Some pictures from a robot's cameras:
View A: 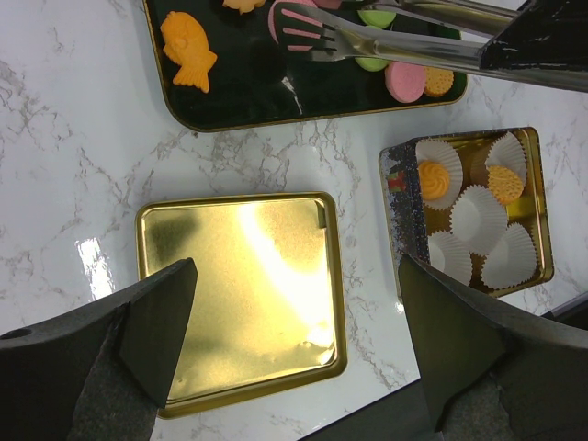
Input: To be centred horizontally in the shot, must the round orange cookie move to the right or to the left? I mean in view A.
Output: left
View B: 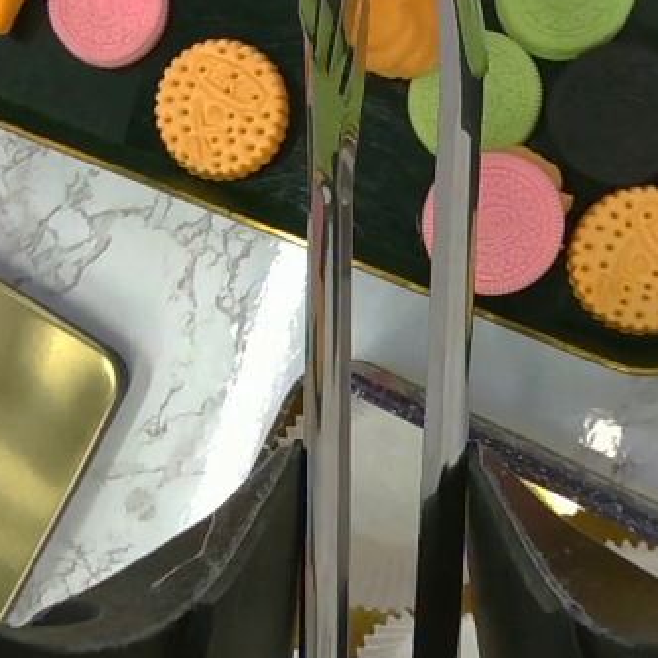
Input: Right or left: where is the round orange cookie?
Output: left
